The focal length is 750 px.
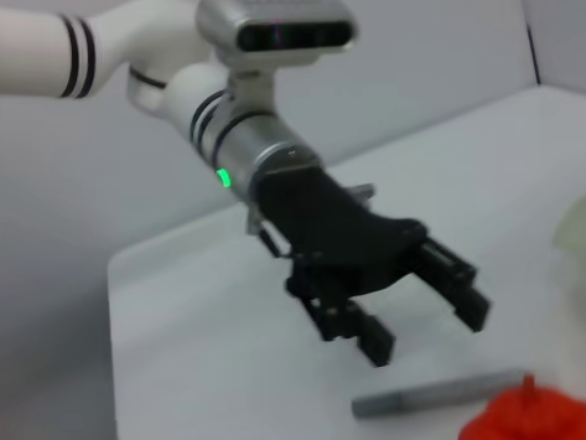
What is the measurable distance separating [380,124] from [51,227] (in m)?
0.423

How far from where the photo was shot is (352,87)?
37.07 inches

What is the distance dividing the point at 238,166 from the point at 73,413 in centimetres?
62.9

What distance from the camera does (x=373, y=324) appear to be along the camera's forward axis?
1.308 feet

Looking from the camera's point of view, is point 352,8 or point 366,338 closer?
point 366,338

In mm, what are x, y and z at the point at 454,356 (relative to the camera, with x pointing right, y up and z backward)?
(112, -95, -514)

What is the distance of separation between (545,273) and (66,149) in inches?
21.90

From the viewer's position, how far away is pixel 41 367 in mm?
953

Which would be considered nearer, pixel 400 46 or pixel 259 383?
pixel 259 383

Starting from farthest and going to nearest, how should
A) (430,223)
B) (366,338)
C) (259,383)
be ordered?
(430,223), (259,383), (366,338)

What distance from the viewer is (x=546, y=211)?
66.3cm

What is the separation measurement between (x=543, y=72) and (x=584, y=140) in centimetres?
22.7

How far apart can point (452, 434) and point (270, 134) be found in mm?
219

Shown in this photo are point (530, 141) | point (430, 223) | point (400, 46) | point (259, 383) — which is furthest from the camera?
point (400, 46)

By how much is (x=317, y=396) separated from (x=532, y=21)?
63.4 centimetres

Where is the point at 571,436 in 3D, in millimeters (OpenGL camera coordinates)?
(132, -103, -351)

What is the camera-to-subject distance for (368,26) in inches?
36.18

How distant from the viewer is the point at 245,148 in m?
0.484

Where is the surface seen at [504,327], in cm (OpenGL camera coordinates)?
(15.0, -7.6, -52.4)

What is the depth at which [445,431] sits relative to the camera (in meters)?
0.447

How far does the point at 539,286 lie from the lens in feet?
1.818

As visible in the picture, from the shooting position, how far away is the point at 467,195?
74.7 cm

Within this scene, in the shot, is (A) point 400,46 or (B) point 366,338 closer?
(B) point 366,338
